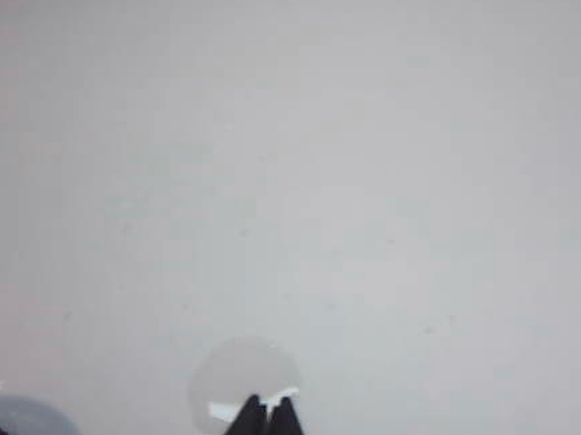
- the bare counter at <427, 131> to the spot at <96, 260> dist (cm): 15.8
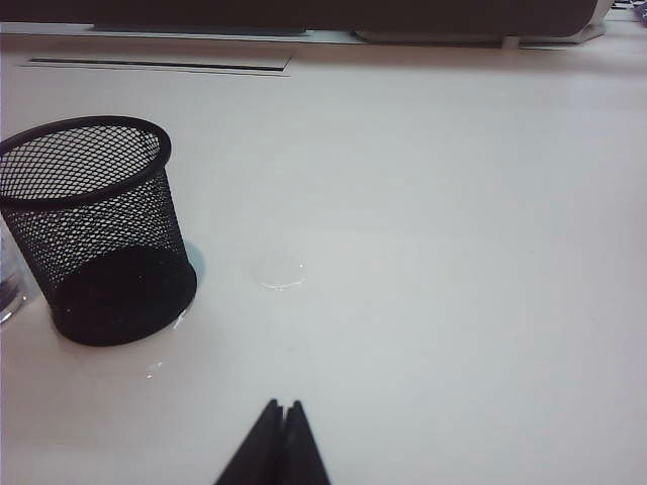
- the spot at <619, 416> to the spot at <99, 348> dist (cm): 27.1
